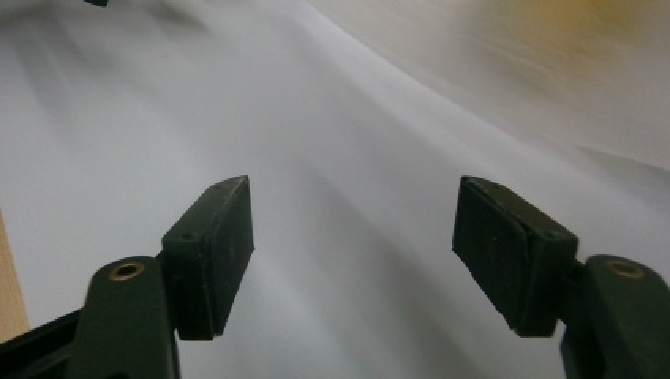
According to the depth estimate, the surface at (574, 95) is 15.5 centimeters from the camera.
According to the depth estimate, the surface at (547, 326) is 7.3 centimeters from the camera.
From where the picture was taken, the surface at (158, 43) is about 21.9 centimeters away.
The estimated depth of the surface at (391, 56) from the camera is 18.2 centimeters.
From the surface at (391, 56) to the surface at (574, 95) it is 8.8 centimeters.
